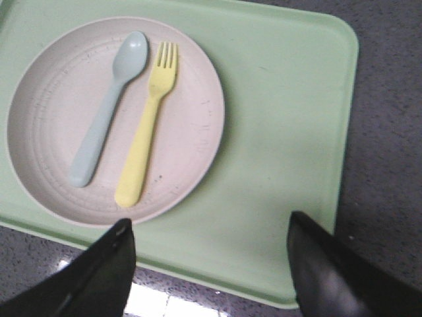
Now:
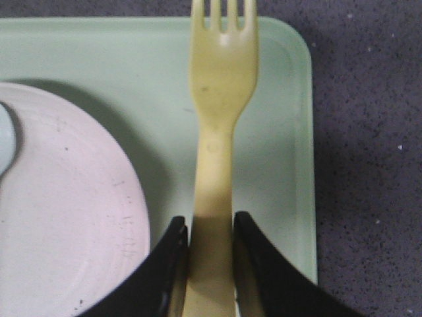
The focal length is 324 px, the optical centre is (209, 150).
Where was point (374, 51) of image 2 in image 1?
[409, 55]
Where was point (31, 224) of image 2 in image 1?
[140, 117]
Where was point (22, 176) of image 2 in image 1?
[143, 85]
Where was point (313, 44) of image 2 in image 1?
[361, 42]
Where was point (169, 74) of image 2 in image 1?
[255, 43]
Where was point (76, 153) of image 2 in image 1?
[181, 78]
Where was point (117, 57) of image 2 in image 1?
[222, 26]
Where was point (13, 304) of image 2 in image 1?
[113, 166]
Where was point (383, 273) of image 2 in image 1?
[390, 213]
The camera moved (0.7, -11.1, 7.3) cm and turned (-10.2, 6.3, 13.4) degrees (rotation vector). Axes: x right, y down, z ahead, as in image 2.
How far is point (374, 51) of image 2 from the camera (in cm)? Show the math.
Match in image 1: (409, 55)
Lens distortion: small
Without the rotation = (409, 55) rotated by (10.2, -6.3, -13.4) degrees = (343, -46)
Disparity in y = -46 − 51 = -97 px
Pixels from centre = -46 − 150 = -196 px
Depth = (focal length × move down − pixels from centre × move ahead) ÷ disparity = (324 × (-11.1) − (-196) × 7.3) ÷ (-97) = (-3596.4 − (-1430.8)) ÷ (-97) = -2165.6 ÷ (-97) = 22.3 cm
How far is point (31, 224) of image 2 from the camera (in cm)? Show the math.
Match in image 1: (140, 117)
Lens distortion: small
Without the rotation = (140, 117) rotated by (10.2, -6.3, -13.4) degrees = (86, 78)
Disparity in y = 78 − 224 = -146 px
Pixels from centre = 78 − 150 = -72 px
Depth = (focal length × move down − pixels from centre × move ahead) ÷ disparity = (324 × (-11.1) − (-72) × 7.3) ÷ (-146) = (-3596.4 − (-525.6)) ÷ (-146) = -3070.8 ÷ (-146) = 21.0 cm
